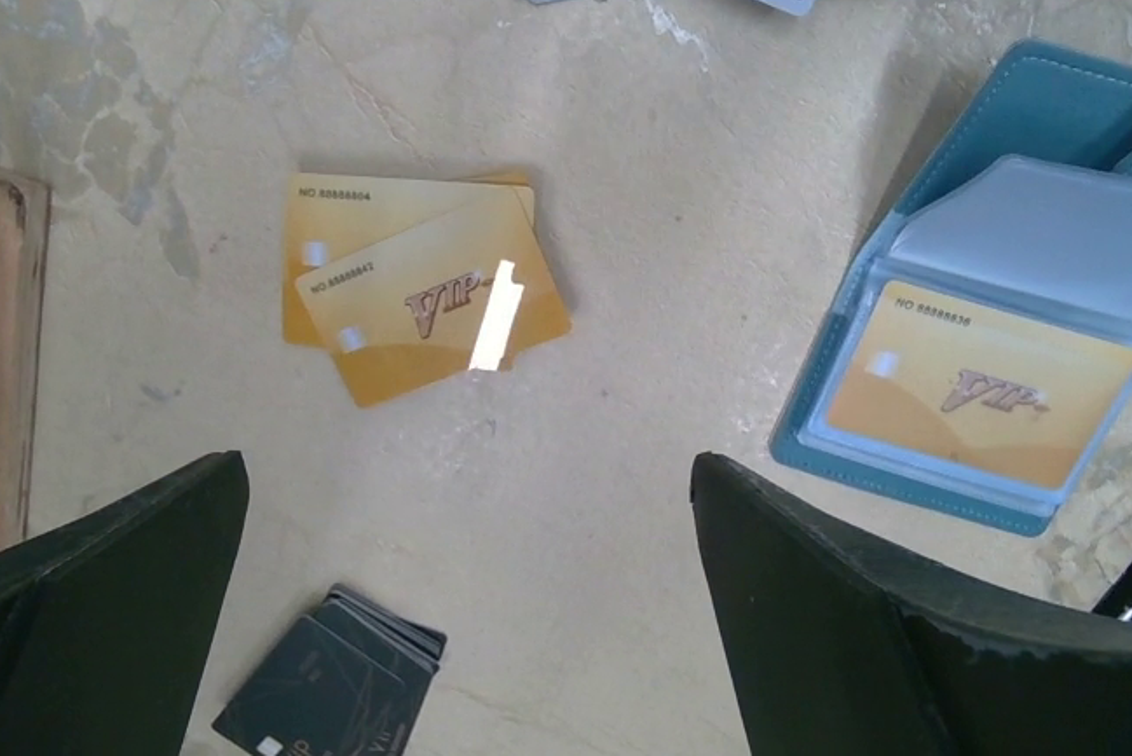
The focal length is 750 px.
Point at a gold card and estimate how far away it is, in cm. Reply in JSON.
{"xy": [979, 388], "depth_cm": 24.6}
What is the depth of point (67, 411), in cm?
30.7
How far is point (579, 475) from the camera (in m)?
0.288
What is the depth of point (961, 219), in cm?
21.6
